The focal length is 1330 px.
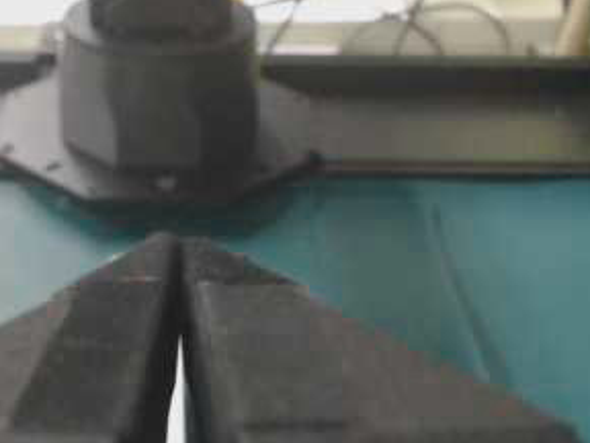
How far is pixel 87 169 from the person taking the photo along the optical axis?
0.740m

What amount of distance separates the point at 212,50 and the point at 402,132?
0.213 m

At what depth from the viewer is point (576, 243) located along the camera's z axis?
2.450 feet

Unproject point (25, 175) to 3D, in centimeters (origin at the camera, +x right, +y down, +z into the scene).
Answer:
(-15.4, -2.6, 75.1)

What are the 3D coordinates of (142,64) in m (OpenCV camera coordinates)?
(-0.078, -0.080, 0.677)

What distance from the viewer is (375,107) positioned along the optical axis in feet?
2.924

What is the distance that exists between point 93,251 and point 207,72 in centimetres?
11.3

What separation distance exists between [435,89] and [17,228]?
1.086 feet

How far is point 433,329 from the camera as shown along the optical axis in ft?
2.179

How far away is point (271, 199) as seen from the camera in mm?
767

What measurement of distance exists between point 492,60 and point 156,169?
31.4 centimetres

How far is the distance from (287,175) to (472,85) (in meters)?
0.218

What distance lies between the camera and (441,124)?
0.874m

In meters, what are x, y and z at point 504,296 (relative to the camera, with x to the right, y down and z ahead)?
(0.107, 0.038, 0.695)

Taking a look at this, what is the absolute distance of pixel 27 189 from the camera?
0.760 metres

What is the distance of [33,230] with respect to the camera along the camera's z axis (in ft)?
2.360

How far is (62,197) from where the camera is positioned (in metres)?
0.752

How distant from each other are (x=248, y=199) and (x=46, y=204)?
4.53 inches
